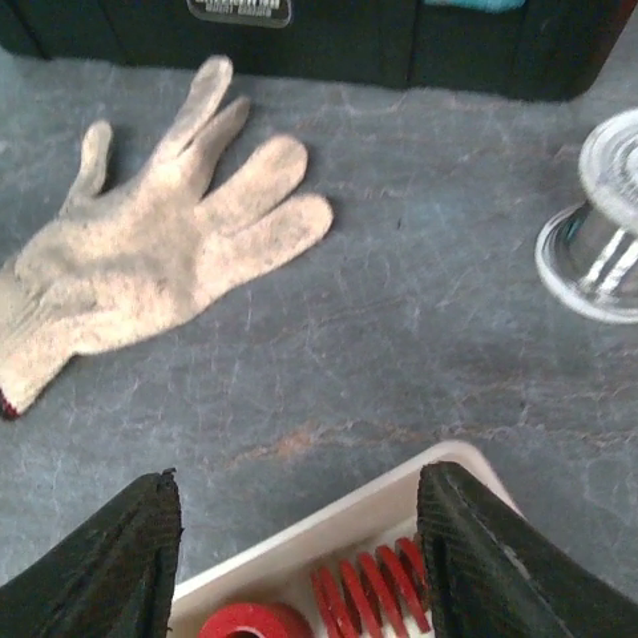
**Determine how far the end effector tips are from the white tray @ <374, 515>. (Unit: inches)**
I estimate 2.9 in.

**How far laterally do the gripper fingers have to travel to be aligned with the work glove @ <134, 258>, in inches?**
Best guess: 2.9 in left.

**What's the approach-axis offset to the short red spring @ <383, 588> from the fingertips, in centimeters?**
Approx. 3.7 cm.

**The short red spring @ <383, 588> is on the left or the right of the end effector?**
Right, no doubt.

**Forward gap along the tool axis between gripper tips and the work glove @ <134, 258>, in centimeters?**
About 16.1 cm, forward only.

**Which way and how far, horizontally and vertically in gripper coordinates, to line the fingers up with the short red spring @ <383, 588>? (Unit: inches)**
Go 1.2 in right and 3.1 in down.

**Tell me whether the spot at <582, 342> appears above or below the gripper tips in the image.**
In the image, the spot at <582, 342> is above the gripper tips.

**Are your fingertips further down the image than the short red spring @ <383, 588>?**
No.

